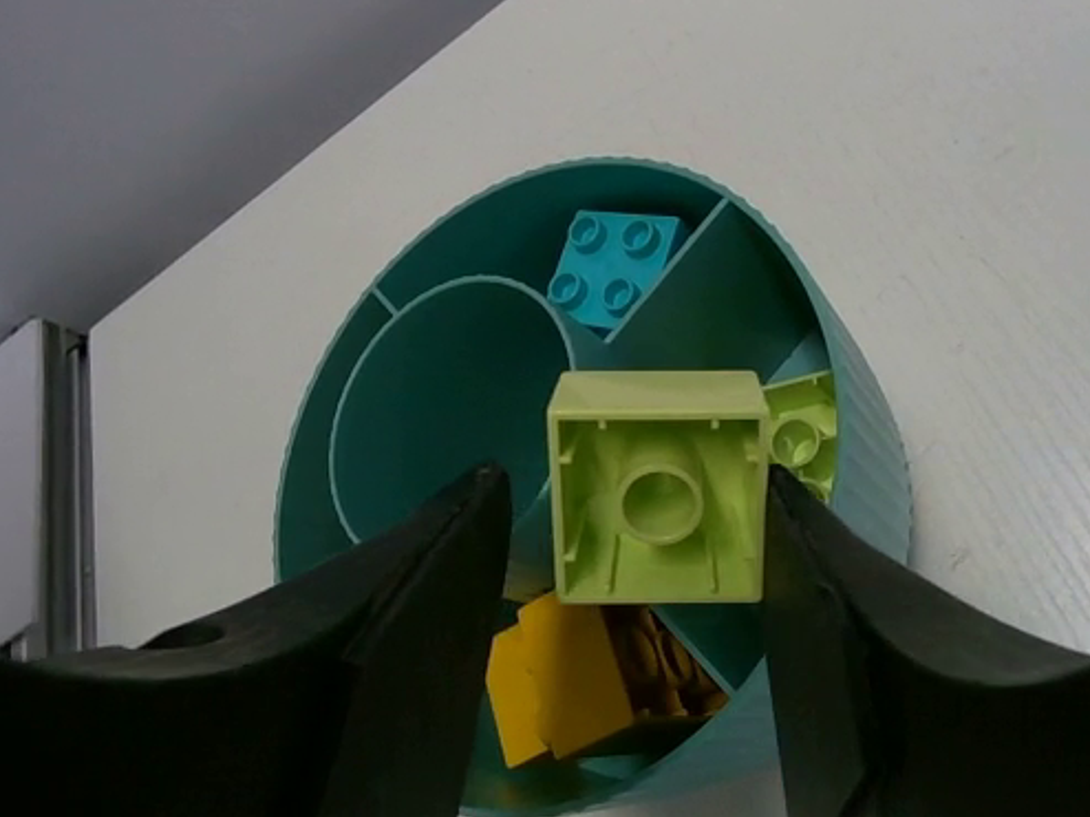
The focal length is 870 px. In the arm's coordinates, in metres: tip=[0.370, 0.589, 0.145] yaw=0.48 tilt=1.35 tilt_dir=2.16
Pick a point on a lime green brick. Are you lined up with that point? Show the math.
Lime green brick: at (656, 486)
Where the gripper would land if lowered vertically: (630, 484)
Gap right in the image: about 0.008 m
Gap up in the image: about -0.004 m
Image right, in the arm's axes = (cos(yaw), sin(yaw)) = (cos(0.48), sin(0.48)) = (0.887, 0.462)
Image up, in the arm's axes = (-sin(yaw), cos(yaw)) = (-0.462, 0.887)
Move = gap right * image right + gap up * image up = 0.008 * (0.887, 0.462) + (-0.004) * (-0.462, 0.887) = (0.009, 0.000) m
Target = tip + move = (0.370, 0.589) + (0.009, 0.000) = (0.379, 0.589) m
Length of the move = sqrt(0.009^2 + 0.000^2) = 0.009 m
Lined up (within 0.02 m)? 0.009 < 0.02, so yes
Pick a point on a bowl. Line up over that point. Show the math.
Bowl: at (877, 442)
Where the gripper would land if lowered vertically: (630, 484)
Gap right in the image: about 0.034 m
Gap up in the image: about 0.018 m
Image right, in the arm's axes = (cos(yaw), sin(yaw)) = (cos(0.48), sin(0.48)) = (0.887, 0.462)
Image up, in the arm's axes = (-sin(yaw), cos(yaw)) = (-0.462, 0.887)
Move = gap right * image right + gap up * image up = 0.034 * (0.887, 0.462) + 0.018 * (-0.462, 0.887) = (0.022, 0.032) m
Target = tip + move = (0.370, 0.589) + (0.022, 0.032) = (0.392, 0.621) m
Length of the move = sqrt(0.022^2 + 0.032^2) = 0.039 m
Lined up before the move (within 0.02 m)? 0.039 >= 0.02, so no
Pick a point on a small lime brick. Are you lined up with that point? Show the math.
Small lime brick: at (802, 431)
Where the gripper would land if lowered vertically: (630, 484)
Gap right in the image: about 0.013 m
Gap up in the image: about 0.032 m
Image right, in the arm's axes = (cos(yaw), sin(yaw)) = (cos(0.48), sin(0.48)) = (0.887, 0.462)
Image up, in the arm's axes = (-sin(yaw), cos(yaw)) = (-0.462, 0.887)
Move = gap right * image right + gap up * image up = 0.013 * (0.887, 0.462) + 0.032 * (-0.462, 0.887) = (-0.003, 0.034) m
Target = tip + move = (0.370, 0.589) + (-0.003, 0.034) = (0.367, 0.623) m
Length of the move = sqrt((-0.003)^2 + 0.034^2) = 0.034 m
Lined up (within 0.02 m)? 0.034 >= 0.02, so no
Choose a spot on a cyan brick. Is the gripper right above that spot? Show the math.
Cyan brick: at (614, 263)
Where the gripper would land if lowered vertically: (630, 484)
Gap right in the image: about -0.024 m
Gap up in the image: about 0.071 m
Image right, in the arm's axes = (cos(yaw), sin(yaw)) = (cos(0.48), sin(0.48)) = (0.887, 0.462)
Image up, in the arm's axes = (-sin(yaw), cos(yaw)) = (-0.462, 0.887)
Move = gap right * image right + gap up * image up = -0.024 * (0.887, 0.462) + 0.071 * (-0.462, 0.887) = (-0.054, 0.052) m
Target = tip + move = (0.370, 0.589) + (-0.054, 0.052) = (0.316, 0.641) m
Length of the move = sqrt((-0.054)^2 + 0.052^2) = 0.075 m
Lined up (within 0.02 m)? 0.075 >= 0.02, so no
